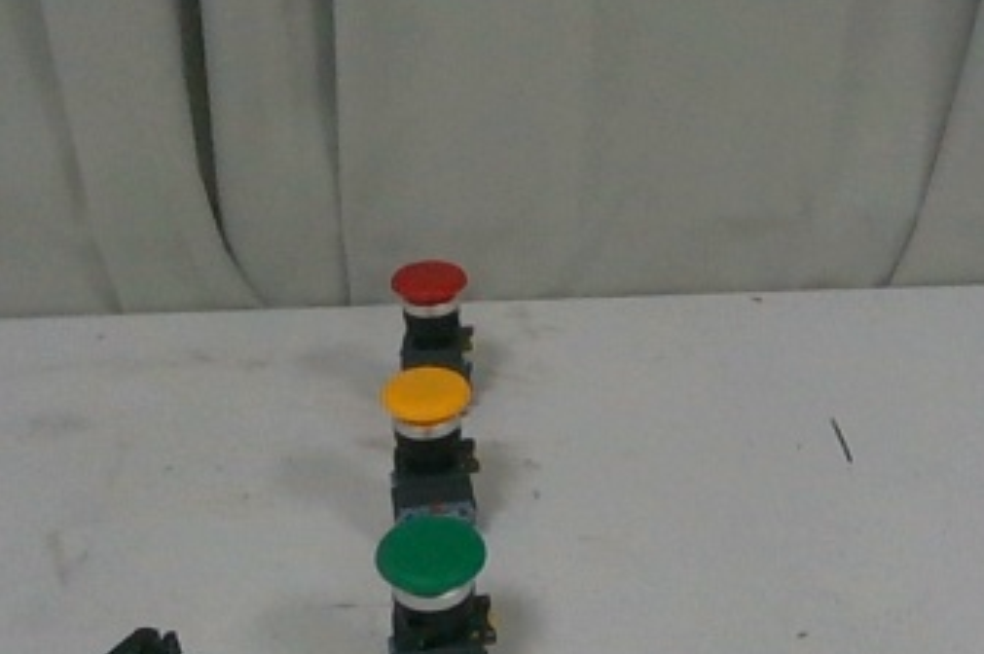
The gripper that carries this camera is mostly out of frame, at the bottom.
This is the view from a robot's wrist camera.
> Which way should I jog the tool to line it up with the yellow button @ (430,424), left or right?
Left for the yellow button @ (430,424).
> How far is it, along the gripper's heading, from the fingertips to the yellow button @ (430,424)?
The yellow button @ (430,424): 336 mm.
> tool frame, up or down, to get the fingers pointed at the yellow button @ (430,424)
Move down.
